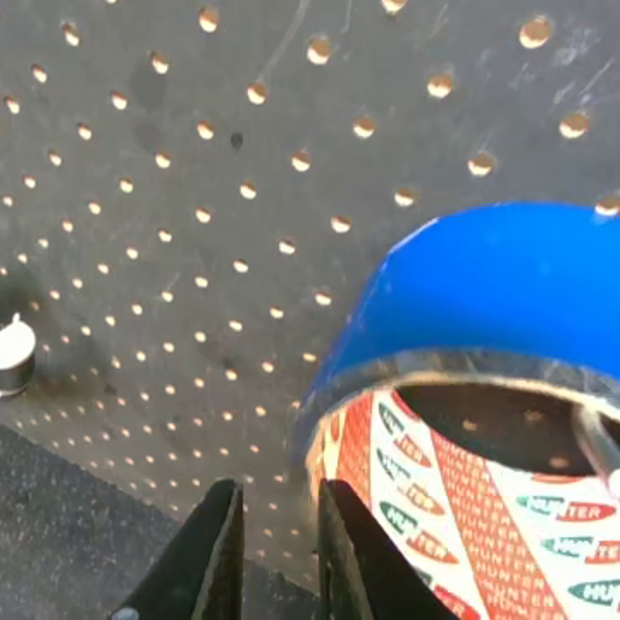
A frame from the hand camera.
- the pegboard seen at (162, 207) side relative to gripper (left/right): left
- the pegboard seen at (162, 207) vertical alignment error from the gripper axis, hand camera (cm; count down as positive): -2
